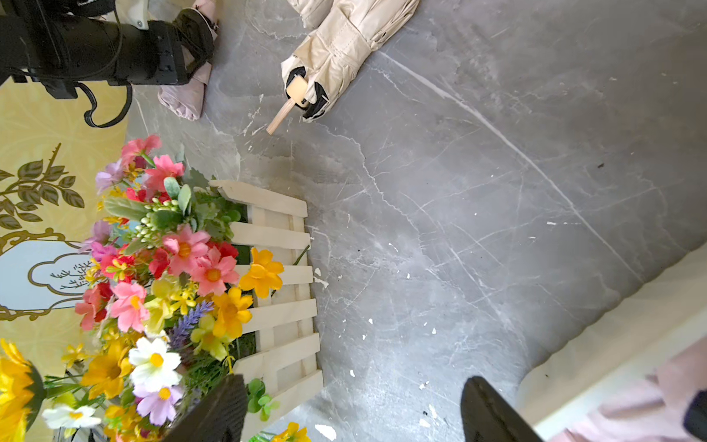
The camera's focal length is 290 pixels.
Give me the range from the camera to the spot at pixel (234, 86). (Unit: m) 0.447 m
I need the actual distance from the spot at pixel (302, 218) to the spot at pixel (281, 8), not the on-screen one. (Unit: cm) 28.8 cm
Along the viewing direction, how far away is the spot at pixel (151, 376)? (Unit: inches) 6.7 in
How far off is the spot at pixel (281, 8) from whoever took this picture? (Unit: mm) 417 mm
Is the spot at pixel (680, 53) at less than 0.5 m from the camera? yes
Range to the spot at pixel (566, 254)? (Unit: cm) 23.5 cm
